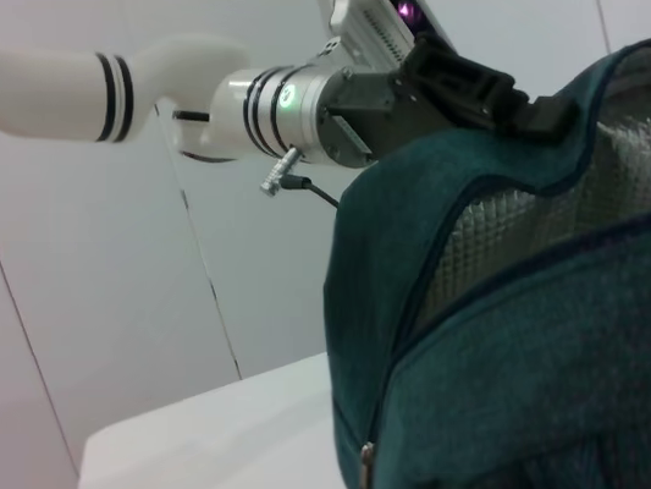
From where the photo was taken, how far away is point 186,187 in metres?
1.412

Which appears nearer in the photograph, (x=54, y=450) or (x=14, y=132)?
(x=14, y=132)

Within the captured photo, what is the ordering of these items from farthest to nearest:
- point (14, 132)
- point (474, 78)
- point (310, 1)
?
point (310, 1), point (14, 132), point (474, 78)

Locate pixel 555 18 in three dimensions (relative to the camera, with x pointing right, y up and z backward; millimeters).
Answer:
(216, 212, -699)

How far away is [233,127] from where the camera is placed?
1.712 feet

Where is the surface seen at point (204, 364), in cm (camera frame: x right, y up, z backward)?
(-24.1, -24.0, -147.9)

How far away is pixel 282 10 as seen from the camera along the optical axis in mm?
1302

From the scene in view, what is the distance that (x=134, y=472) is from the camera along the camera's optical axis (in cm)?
62.7

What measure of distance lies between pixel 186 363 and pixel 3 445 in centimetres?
37.5

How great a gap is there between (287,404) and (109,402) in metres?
0.882

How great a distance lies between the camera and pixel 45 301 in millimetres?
1407

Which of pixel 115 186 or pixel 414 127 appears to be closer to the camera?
pixel 414 127

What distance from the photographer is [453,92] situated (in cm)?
38.1

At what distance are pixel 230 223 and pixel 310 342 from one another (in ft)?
0.962

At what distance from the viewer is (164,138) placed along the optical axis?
1388 mm

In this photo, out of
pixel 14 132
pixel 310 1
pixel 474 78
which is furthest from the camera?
pixel 310 1

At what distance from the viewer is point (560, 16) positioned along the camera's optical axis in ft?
2.267

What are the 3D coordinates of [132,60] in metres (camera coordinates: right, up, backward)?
(-0.135, 0.129, -0.528)

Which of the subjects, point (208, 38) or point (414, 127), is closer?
point (414, 127)

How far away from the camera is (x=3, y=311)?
4.579 ft

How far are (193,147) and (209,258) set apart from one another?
88.9 cm

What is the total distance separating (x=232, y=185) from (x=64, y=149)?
0.996 feet

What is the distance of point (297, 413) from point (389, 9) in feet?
1.148
